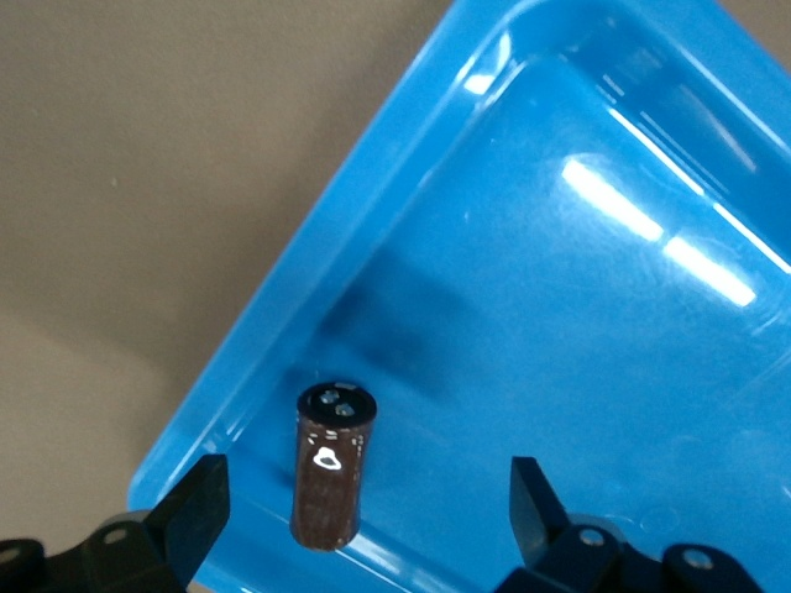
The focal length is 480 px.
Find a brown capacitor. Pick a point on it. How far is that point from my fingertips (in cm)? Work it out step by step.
Where the fingertips would meet: at (369, 482), depth ≈ 16.4 cm
Brown capacitor: at (330, 475), depth ≈ 17.1 cm
Ahead = object depth − fingertip depth = 17.1 − 16.4 = 0.7 cm
Right of the fingertips ≈ -1.4 cm
Down from the fingertips ≈ 0.0 cm
Distance = √(ahead² + right² + down²) = √(0.7² + (-1.4)² + 0.0²) = 1.6 cm
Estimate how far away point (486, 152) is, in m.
0.155
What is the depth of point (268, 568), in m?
0.205
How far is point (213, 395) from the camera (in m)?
0.161
